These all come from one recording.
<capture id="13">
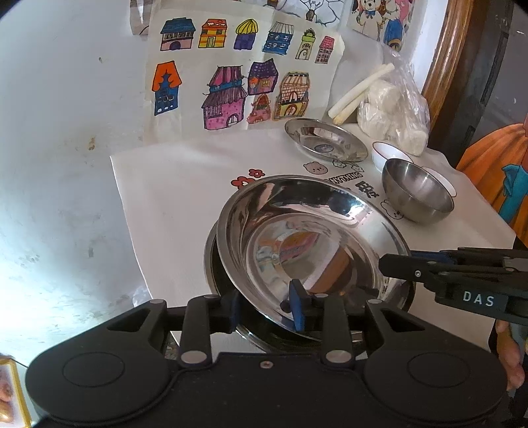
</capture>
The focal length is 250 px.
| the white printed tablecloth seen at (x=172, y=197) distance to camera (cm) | 26.8 |
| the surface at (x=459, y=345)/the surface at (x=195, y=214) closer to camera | surface at (x=459, y=345) |
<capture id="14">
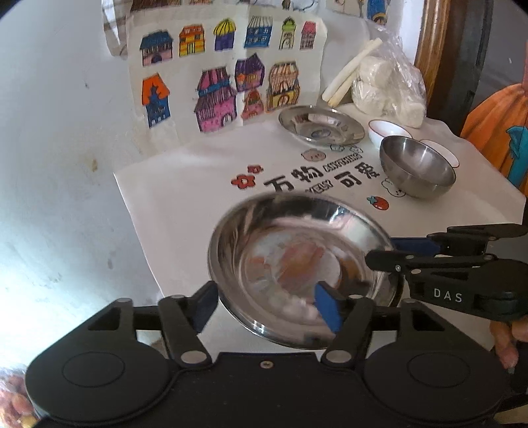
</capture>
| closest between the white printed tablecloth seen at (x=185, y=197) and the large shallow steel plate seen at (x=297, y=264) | large shallow steel plate |
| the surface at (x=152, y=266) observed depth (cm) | 22.8 |
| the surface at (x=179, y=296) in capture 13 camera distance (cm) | 18.7 |
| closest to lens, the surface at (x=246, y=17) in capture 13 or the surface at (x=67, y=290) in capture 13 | surface at (x=246, y=17) in capture 13 |
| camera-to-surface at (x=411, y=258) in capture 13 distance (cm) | 15.8 |
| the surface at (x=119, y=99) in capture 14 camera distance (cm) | 25.9 |
